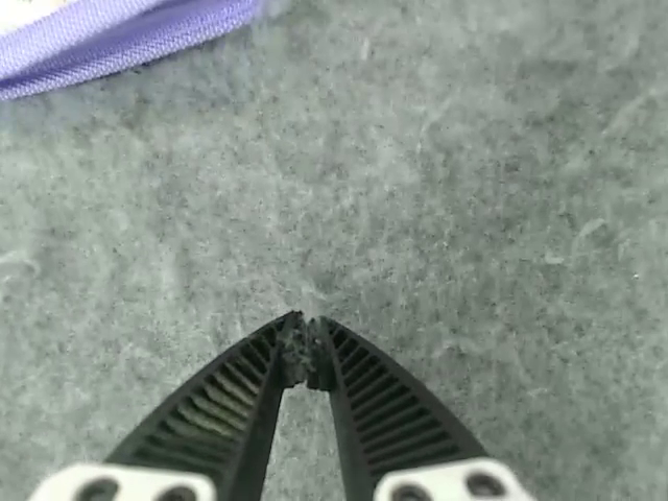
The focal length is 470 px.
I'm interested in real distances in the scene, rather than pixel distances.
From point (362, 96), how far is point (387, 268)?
5.4 centimetres

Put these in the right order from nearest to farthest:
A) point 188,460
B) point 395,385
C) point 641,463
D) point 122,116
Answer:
point 188,460 < point 395,385 < point 641,463 < point 122,116

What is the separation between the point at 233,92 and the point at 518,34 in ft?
0.30

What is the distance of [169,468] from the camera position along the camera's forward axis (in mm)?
79

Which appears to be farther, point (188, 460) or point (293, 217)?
point (293, 217)

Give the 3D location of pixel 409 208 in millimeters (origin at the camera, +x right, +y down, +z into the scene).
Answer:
(19, -13, 141)

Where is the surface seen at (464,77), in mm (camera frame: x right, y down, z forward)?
(37, -54, 146)

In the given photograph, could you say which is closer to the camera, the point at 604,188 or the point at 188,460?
the point at 188,460

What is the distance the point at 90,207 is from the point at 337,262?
0.08 meters

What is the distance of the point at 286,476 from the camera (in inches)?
5.13

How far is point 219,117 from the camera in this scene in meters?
0.15

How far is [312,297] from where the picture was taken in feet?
0.45

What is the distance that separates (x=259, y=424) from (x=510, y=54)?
0.423 ft

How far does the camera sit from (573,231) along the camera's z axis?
0.14m

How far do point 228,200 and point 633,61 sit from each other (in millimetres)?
132

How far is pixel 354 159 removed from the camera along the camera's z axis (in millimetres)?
144

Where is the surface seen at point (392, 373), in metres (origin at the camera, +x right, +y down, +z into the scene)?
(0.011, 0.028, 0.107)

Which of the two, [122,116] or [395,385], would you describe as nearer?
[395,385]

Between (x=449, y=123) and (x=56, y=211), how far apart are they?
0.12 m

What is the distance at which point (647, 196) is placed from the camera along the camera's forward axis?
13.8 cm

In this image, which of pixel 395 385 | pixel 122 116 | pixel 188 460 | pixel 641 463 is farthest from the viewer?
pixel 122 116

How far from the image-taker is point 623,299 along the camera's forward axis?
0.440 ft

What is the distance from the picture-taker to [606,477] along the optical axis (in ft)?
0.42
